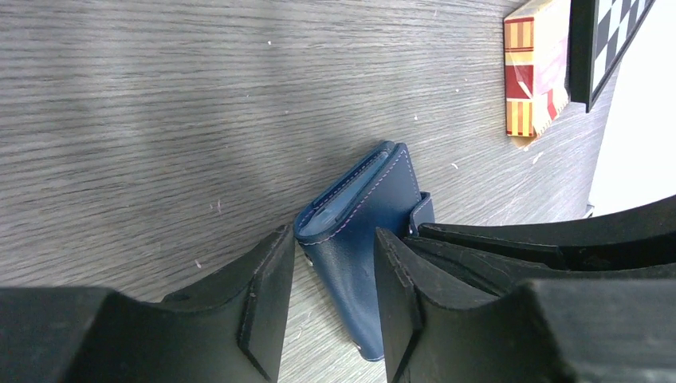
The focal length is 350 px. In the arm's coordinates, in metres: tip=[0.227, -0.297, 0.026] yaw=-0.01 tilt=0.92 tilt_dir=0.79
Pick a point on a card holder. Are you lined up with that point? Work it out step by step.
Card holder: at (374, 199)
Going straight down, the gripper lands at: (330, 234)
Error right in the picture: about 0.022 m
Error up in the picture: about 0.012 m
Picture right, in the arm's axes = (cos(yaw), sin(yaw)) = (cos(-0.01), sin(-0.01)) = (1.000, -0.010)
Picture up, in the arm's axes = (-sin(yaw), cos(yaw)) = (0.010, 1.000)
Move = error right * picture right + error up * picture up = 0.022 * (1.000, -0.010) + 0.012 * (0.010, 1.000) = (0.022, 0.012) m
Target = tip + move = (0.227, -0.297) + (0.022, 0.012) = (0.249, -0.285) m
Distance to move = sqrt(0.022^2 + 0.012^2) = 0.025 m
Lined up (within 0.02 m)? 0.025 >= 0.02, so no
